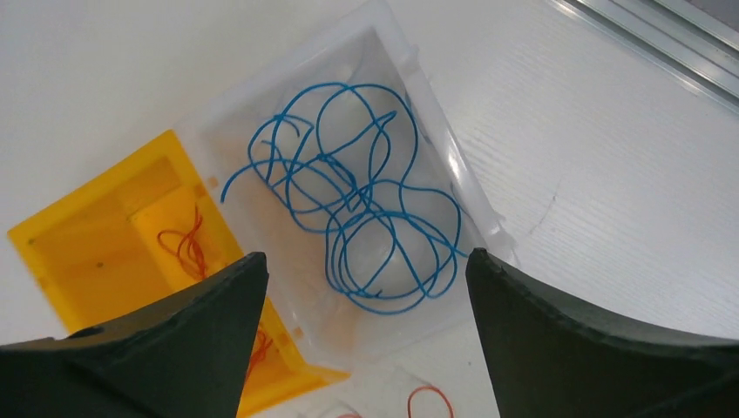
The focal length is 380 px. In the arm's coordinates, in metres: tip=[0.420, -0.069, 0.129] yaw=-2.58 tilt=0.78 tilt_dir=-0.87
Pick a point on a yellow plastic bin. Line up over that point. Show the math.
Yellow plastic bin: pixel (91, 243)
Spot straight below the gripper: (389, 220)
Offset right in the image ≈ -0.189 m
Offset up in the image ≈ -0.011 m
Image right, in the arm's axes = (cos(yaw), sin(yaw)) = (cos(-2.58), sin(-2.58)) = (-0.846, -0.533)
Image up, in the arm's axes = (-sin(yaw), cos(yaw)) = (0.533, -0.846)
Move = offset right · image right + offset up · image up = -0.189 · (-0.846, -0.533) + (-0.011) · (0.533, -0.846) = (0.154, 0.110) m
Target = tip + move = (0.420, -0.069) + (0.154, 0.110) = (0.574, 0.041) m
Length of the move = √(0.154² + 0.110²) = 0.189 m
Already lined up (within 0.02 m)? 0.189 ≥ 0.02, so no
